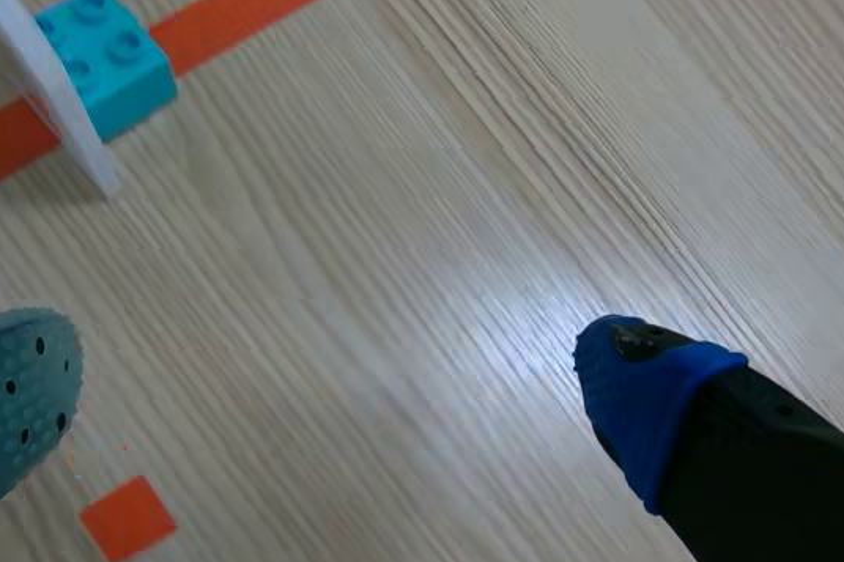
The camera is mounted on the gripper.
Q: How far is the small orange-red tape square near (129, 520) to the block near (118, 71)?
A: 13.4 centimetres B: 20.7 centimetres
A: A: 13.4 centimetres
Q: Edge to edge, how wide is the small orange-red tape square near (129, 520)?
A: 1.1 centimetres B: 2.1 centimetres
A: B: 2.1 centimetres
